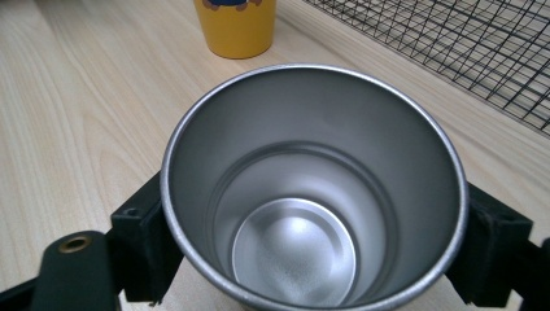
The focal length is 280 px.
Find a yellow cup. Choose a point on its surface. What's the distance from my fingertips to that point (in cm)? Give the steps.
Where the fingertips would meet: pixel (296, 177), depth ≈ 11.2 cm
Yellow cup: pixel (238, 26), depth ≈ 21.1 cm
Forward = object depth − fingertip depth = 21.1 − 11.2 = 9.9 cm
Right of the fingertips ≈ -3.6 cm
Down from the fingertips ≈ -10.6 cm
Straight-line distance = √(forward² + right² + down²) = √(9.9² + (-3.6)² + (-10.6)²) = 14.9 cm
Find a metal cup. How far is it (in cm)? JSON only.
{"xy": [314, 182], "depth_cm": 11.8}
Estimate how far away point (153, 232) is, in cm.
6.7
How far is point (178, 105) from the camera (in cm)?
20.4
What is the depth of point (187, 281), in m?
0.133
